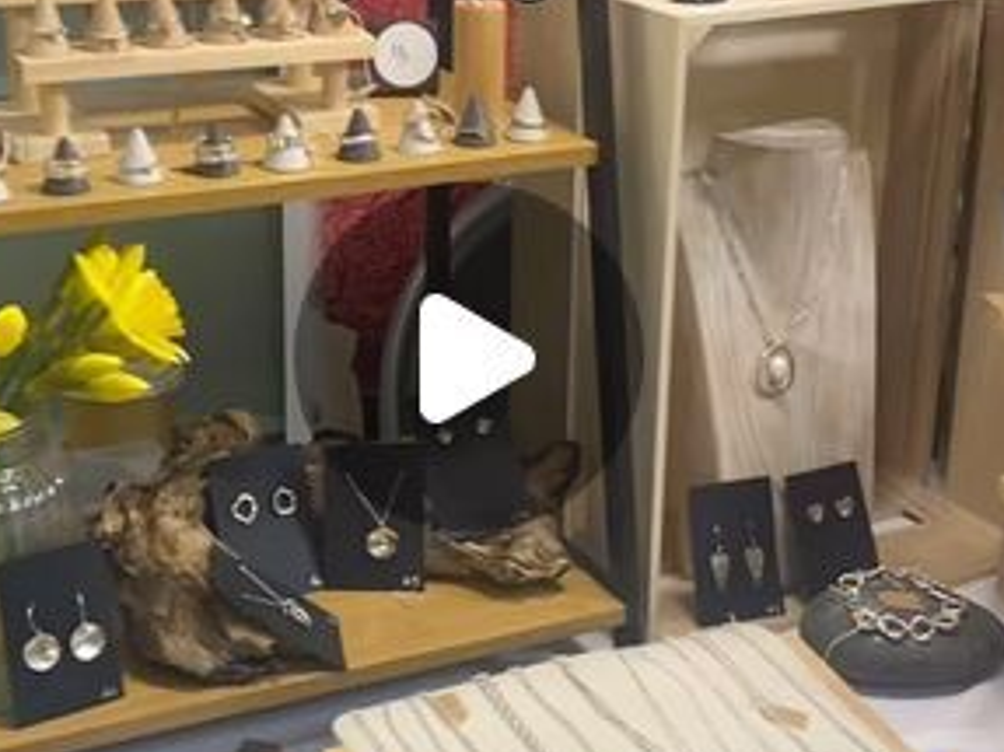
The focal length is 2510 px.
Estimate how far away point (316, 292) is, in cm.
156.1
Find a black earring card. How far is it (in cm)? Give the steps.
Location: (61, 631)
Edges: (57, 715), (61, 547)
Size in pixels = √((61 − 57)² + (715 − 547)²) = 168 px
Physical size ≈ 8.4 cm
Distance = focal length × physical size / size in pixels = 2510 × 8.4 / 168 = 125.5 cm
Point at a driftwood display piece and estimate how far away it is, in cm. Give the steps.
Location: (187, 554)
Edges: (113, 568), (557, 526)
Size in pixels = √((557 − 113)² + (568 − 526)²) = 446 px
Physical size ≈ 23.2 cm
Distance = focal length × physical size / size in pixels = 2510 × 23.2 / 446 = 130.6 cm
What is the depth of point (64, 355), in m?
1.241
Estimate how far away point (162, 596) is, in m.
1.301
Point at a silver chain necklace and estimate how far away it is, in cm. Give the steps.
Location: (774, 337)
Edges: (711, 173), (781, 393)
Size in pixels = √((781 − 711)² + (393 − 173)²) = 231 px
Physical size ≈ 13.7 cm
Distance = focal length × physical size / size in pixels = 2510 × 13.7 / 231 = 148.9 cm
